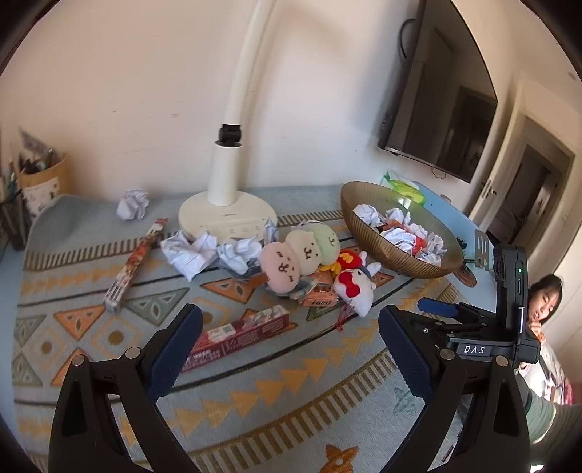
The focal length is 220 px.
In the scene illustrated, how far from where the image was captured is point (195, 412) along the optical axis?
0.440ft

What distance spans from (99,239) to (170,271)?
0.138 metres

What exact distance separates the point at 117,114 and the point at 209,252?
0.886 feet

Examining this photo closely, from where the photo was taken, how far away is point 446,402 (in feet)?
0.128

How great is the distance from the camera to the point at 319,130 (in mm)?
439

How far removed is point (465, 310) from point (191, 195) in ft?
1.527

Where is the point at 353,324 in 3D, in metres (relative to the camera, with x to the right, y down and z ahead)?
(0.079, 0.098, 0.250)

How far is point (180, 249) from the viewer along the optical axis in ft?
0.757

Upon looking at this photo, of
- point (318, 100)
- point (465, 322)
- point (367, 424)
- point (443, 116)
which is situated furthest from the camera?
point (443, 116)

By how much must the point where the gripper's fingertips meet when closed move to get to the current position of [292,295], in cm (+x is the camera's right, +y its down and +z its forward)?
(0.4, 2.2, 10.5)

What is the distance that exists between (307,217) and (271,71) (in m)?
0.284

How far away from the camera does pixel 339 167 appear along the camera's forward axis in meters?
0.538

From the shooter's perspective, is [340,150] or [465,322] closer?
[465,322]

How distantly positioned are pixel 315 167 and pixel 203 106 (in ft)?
0.963

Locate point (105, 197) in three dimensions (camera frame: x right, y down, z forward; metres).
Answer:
(-0.320, -0.079, 0.289)

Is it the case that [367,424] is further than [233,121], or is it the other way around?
[233,121]

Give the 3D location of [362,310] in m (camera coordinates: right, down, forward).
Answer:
(0.088, 0.080, 0.246)

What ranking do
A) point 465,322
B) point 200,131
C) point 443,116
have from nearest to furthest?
point 465,322 < point 200,131 < point 443,116

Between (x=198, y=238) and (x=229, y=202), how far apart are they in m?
0.106

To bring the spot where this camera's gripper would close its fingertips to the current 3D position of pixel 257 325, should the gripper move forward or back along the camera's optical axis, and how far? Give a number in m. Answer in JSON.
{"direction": "forward", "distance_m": 0.068}

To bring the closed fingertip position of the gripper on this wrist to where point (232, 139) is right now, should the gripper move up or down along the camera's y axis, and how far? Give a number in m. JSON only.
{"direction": "up", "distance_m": 0.186}

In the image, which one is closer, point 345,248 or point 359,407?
point 359,407

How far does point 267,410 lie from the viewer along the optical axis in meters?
0.153

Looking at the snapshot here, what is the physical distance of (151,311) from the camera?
0.195m

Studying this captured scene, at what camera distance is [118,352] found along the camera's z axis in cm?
14.8

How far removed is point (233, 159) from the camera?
30.8 centimetres

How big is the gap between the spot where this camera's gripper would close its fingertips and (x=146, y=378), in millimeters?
91
